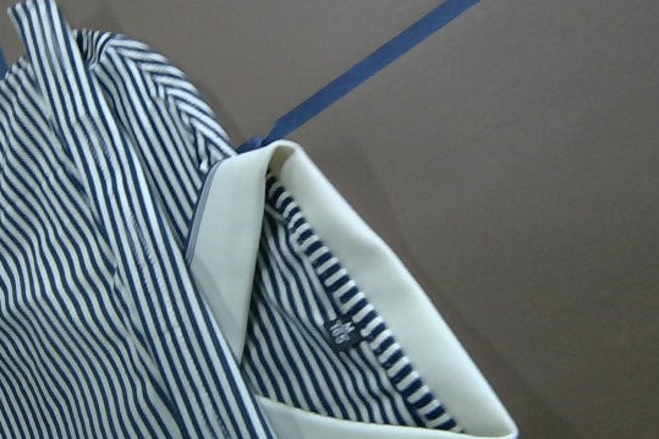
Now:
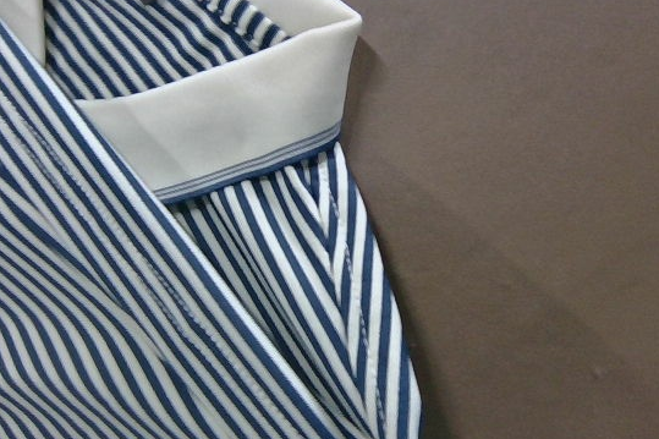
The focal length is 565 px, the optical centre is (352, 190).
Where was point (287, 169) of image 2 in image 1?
out of view
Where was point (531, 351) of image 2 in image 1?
out of view
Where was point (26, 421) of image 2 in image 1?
out of view
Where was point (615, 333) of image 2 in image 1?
out of view
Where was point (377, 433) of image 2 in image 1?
out of view
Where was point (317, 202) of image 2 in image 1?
out of view
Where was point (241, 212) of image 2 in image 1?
out of view
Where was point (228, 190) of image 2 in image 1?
out of view
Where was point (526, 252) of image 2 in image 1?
out of view
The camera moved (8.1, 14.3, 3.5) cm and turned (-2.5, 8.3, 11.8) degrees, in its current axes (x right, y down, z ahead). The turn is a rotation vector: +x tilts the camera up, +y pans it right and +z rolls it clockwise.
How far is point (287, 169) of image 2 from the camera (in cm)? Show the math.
In image 1: out of view, so can't triangulate
Depth: about 19.0 cm
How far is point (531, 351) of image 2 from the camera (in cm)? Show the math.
In image 1: out of view, so can't triangulate
Depth: about 17.8 cm
